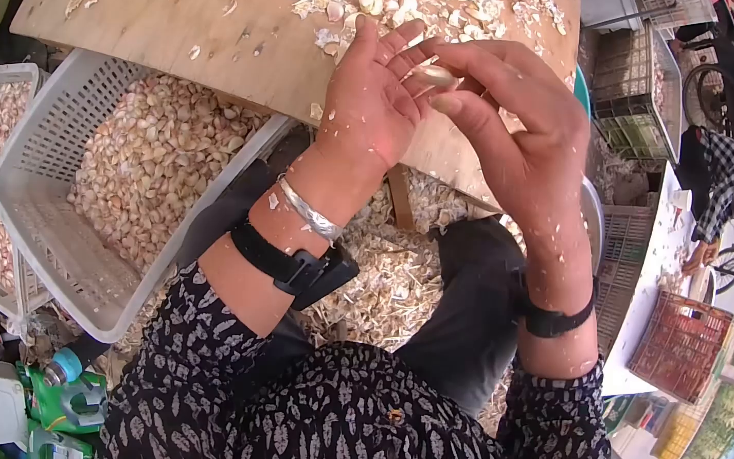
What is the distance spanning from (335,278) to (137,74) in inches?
23.07

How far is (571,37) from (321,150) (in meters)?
0.507

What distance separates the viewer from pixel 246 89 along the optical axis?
28.0 centimetres

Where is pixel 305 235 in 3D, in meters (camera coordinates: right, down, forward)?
(-0.044, 0.005, 0.222)

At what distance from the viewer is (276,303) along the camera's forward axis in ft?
0.762

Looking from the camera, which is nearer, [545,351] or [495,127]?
[495,127]

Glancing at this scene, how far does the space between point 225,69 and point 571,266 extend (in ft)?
1.154

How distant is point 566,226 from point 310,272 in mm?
179

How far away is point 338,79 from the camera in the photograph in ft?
0.690

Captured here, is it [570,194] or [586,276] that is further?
[586,276]

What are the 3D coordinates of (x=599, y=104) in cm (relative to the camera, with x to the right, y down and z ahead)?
(91.2, -46.9, 91.2)

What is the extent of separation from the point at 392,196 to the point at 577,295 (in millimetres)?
361

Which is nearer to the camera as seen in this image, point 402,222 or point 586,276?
point 586,276

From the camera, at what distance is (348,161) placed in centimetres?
21.7

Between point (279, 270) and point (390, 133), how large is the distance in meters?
0.130

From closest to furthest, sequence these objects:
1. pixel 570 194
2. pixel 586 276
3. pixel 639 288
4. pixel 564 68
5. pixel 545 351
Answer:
pixel 570 194 → pixel 586 276 → pixel 545 351 → pixel 564 68 → pixel 639 288

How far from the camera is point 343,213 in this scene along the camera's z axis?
0.231m

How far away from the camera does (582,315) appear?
20.6cm

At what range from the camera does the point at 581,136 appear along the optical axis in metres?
0.129

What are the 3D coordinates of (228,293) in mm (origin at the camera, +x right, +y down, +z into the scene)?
(-100, 48, 212)

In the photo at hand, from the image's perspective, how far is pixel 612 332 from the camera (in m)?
0.779

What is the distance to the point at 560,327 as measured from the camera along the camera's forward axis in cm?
21.5

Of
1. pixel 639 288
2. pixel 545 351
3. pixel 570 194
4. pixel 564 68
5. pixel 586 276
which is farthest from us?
pixel 639 288
